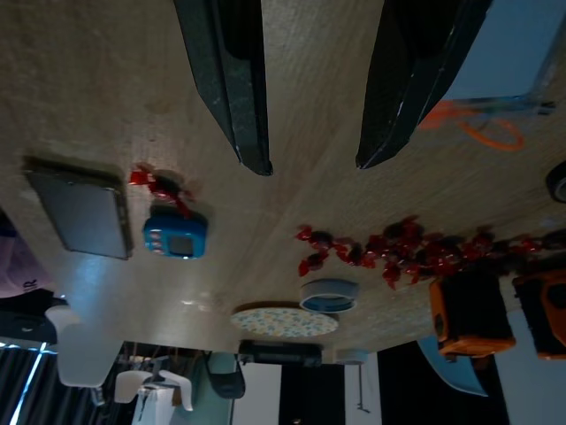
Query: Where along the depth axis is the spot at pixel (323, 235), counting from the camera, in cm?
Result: Around 36.3 centimetres
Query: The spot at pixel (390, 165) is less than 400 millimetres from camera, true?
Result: Yes
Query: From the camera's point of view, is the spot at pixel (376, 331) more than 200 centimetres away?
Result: No
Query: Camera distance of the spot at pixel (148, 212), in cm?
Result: Around 34.5 centimetres
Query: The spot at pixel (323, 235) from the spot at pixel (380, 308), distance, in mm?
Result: Around 263 millimetres
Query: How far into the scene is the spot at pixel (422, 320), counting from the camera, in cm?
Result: Around 61.6 centimetres
